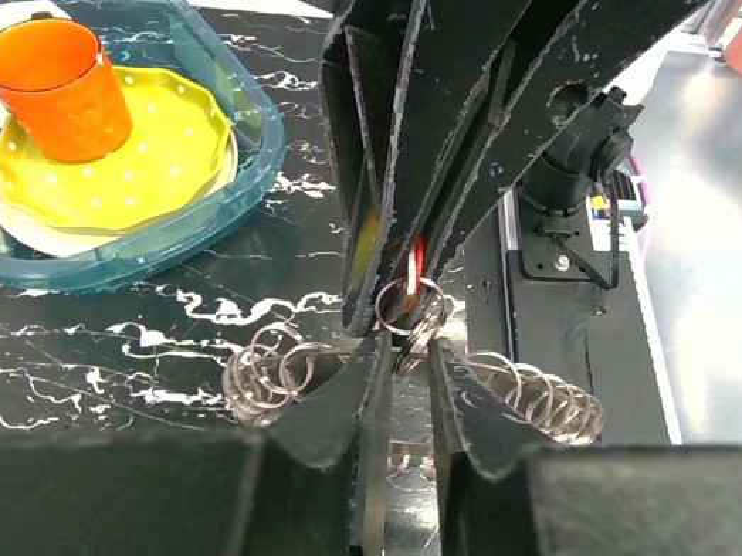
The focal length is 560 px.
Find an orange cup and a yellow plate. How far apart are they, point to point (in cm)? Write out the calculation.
Orange cup: at (46, 67), depth ≈ 45.8 cm
Yellow plate: at (172, 152), depth ≈ 50.4 cm
Gap in the image plane ≈ 10.6 cm
Depth gap = 50.4 − 45.8 = 4.6 cm
Distance = √(gap in the image plane² + depth gap²) = √(10.6² + 4.6²) = 11.6 cm
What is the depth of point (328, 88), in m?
0.153
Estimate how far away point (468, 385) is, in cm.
10.5
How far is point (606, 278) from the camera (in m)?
0.503
